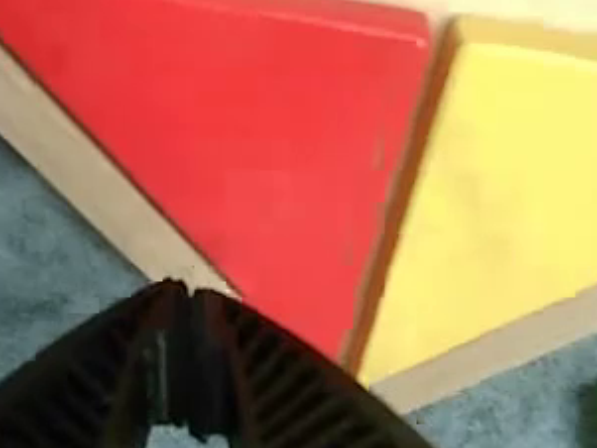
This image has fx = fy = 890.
Operator: Could you estimate how far the red triangle near (209, 129) is from the camera?
Robot: 12.8 centimeters
Operator: Give me the depth of point (457, 125).
Robot: 12.6 centimeters
Operator: Is it the case that point (399, 112) lies farther from the camera than point (46, 254)? (yes/no)
Robot: no
Operator: How far is the red triangle near (209, 129) located from point (411, 185)?
Robot: 3.1 centimeters
Operator: Quick check: how far is point (199, 379) from point (338, 169)?
Robot: 3.7 centimeters
Operator: Length of the straight line joining point (100, 104) and point (46, 254)?
Robot: 4.1 centimeters
Operator: If you measured straight from point (457, 125) to point (399, 112) with a ruler, what would you get?
Robot: 0.8 centimeters
Operator: the camera and point (411, 185) more than 8.7 centimeters apart? (yes/no)
Robot: yes
